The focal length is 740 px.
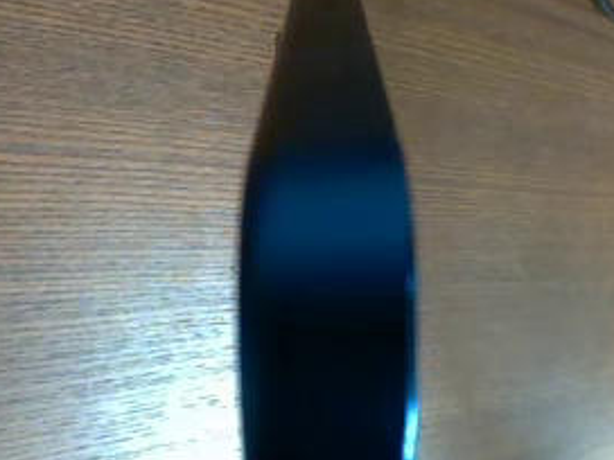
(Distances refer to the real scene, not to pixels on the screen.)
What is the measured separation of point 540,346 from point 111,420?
0.219 m

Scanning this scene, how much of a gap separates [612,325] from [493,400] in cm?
9.8

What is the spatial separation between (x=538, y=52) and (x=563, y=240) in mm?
93

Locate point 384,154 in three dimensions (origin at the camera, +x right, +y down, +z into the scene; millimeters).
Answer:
(6, -5, 54)

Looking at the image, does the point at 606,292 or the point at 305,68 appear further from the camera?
the point at 606,292

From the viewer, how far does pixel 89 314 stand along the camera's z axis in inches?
8.17

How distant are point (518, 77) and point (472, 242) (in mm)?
68

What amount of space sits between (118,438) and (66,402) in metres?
0.023

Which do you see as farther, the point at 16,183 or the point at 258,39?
the point at 258,39

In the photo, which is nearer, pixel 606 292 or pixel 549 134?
pixel 549 134

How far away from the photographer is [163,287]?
219 mm

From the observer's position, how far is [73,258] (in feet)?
0.657

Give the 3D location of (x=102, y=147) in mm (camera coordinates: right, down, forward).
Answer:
(-54, -22, 197)

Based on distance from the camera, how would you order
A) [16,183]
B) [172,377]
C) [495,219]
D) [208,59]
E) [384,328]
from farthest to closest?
[495,219] > [172,377] > [208,59] > [16,183] > [384,328]

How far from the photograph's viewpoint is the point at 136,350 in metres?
0.220

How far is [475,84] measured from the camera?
274 mm

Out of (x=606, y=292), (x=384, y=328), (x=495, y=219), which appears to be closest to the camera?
(x=384, y=328)

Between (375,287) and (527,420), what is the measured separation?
1.141 feet

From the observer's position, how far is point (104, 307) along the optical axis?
8.26 inches

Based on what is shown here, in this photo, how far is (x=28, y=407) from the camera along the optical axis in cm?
20.5

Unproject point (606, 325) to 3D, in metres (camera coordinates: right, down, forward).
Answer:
(0.162, 0.052, 0.389)

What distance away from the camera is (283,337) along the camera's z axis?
5.1 cm

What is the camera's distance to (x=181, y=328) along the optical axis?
0.746 feet
